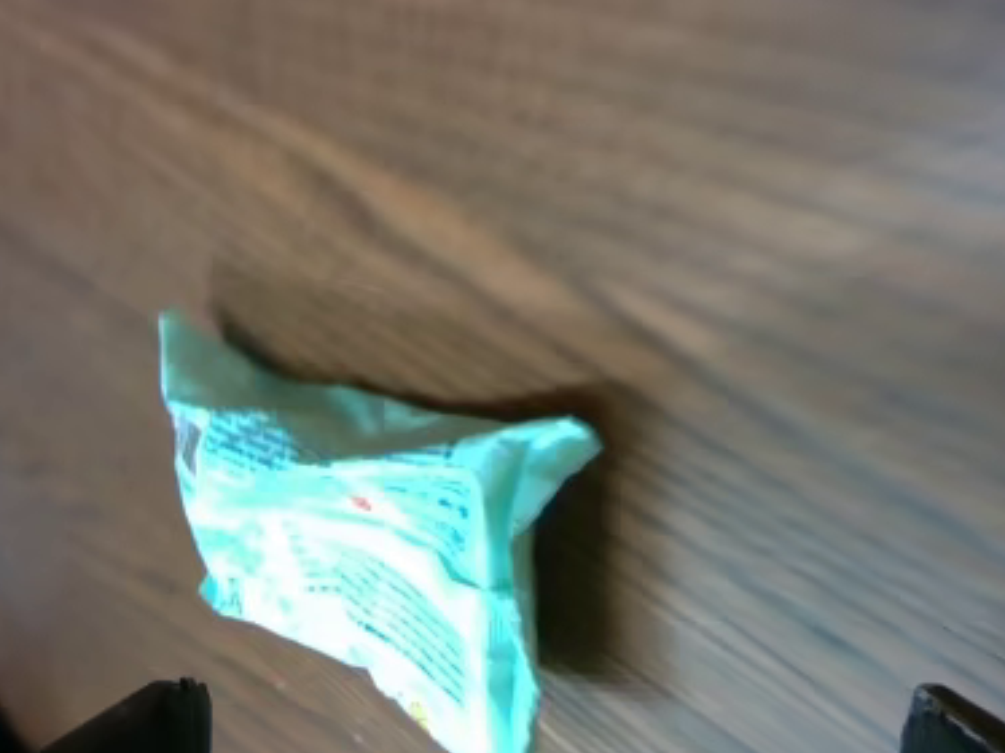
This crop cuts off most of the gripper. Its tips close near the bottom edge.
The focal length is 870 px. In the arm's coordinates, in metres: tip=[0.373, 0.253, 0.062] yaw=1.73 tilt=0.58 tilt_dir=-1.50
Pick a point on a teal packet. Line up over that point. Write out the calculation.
Teal packet: pixel (361, 498)
Going straight down, the gripper lands at: (775, 489)
Offset right in the image ~ -0.073 m
Offset up in the image ~ -0.012 m
Image right, in the arm's axes = (cos(yaw), sin(yaw)) = (cos(1.73), sin(1.73)) = (-0.159, 0.987)
Image up, in the arm's axes = (-sin(yaw), cos(yaw)) = (-0.987, -0.159)
Move = offset right * image right + offset up * image up = -0.073 * (-0.159, 0.987) + (-0.012) * (-0.987, -0.159) = (0.023, -0.070) m
New position = tip + move = (0.373, 0.253) + (0.023, -0.070) = (0.396, 0.183) m
Distance to move = sqrt(0.023**2 + (-0.070)**2) = 0.074 m
Lined up before the move (within 0.02 m)? 0.074 >= 0.02, so no
